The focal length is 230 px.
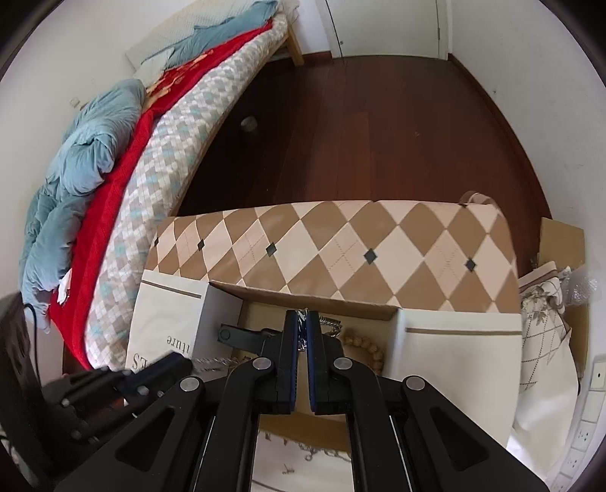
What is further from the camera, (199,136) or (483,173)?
(483,173)

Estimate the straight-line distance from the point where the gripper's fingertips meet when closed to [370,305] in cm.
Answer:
6.8

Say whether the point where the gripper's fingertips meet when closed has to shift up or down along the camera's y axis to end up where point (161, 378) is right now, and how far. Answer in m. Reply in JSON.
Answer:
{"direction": "down", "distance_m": 0.048}

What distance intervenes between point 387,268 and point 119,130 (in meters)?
0.766

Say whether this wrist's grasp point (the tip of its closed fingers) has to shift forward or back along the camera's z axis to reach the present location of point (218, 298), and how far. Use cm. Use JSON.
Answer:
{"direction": "forward", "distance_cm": 10.0}

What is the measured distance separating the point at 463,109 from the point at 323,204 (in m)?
1.232

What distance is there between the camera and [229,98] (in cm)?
63.2

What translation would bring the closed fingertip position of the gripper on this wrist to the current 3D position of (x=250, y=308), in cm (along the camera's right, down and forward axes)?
(-6.1, 2.4, 13.9)

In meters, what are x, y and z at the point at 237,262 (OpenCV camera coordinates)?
(-0.084, 0.006, 0.301)

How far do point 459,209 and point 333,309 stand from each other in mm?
202

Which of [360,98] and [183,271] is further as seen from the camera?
[360,98]

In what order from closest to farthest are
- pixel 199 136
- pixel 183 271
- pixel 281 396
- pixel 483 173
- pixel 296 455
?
pixel 281 396 → pixel 296 455 → pixel 183 271 → pixel 199 136 → pixel 483 173

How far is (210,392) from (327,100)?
4.564 feet

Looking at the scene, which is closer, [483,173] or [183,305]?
[183,305]

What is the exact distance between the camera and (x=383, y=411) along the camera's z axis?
0.165ft

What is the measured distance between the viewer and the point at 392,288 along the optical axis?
0.234 metres

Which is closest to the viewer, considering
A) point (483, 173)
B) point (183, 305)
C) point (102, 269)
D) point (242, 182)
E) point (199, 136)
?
point (183, 305)

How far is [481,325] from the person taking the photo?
0.187 metres

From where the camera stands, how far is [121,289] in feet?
1.225

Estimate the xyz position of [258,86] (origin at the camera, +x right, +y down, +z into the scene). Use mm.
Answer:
(-327, -1300, 1404)

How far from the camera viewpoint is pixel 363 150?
2.890ft

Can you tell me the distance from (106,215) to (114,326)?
258 millimetres

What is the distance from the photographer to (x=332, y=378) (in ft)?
0.236

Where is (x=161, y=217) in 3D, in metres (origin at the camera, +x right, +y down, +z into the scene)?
(-0.312, -0.088, 0.451)

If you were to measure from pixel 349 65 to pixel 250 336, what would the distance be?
1824 mm

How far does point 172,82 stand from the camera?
0.836 m

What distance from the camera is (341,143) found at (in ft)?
3.043
